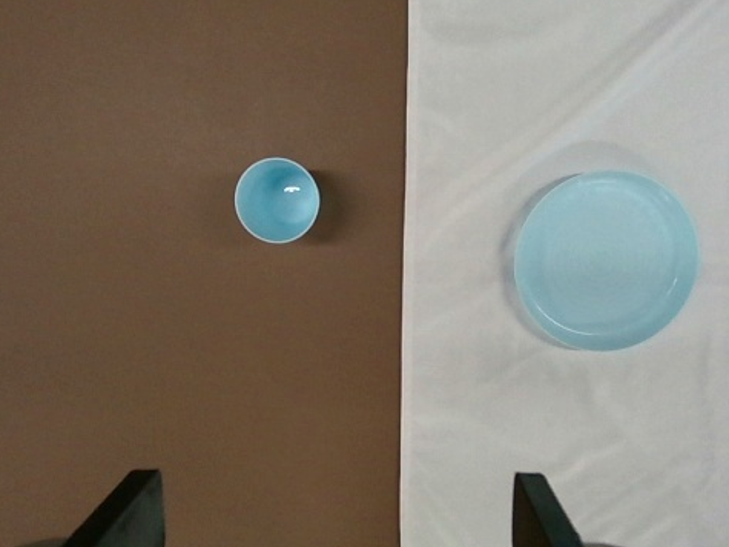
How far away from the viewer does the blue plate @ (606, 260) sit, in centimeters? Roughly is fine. about 61 centimeters
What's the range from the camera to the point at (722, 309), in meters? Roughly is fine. about 0.61 meters
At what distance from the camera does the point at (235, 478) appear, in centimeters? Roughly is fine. about 67 centimeters
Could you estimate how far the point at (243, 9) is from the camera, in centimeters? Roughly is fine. about 59 centimeters
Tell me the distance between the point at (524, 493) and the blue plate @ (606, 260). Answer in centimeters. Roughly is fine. about 52 centimeters
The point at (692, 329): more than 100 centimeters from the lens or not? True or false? false
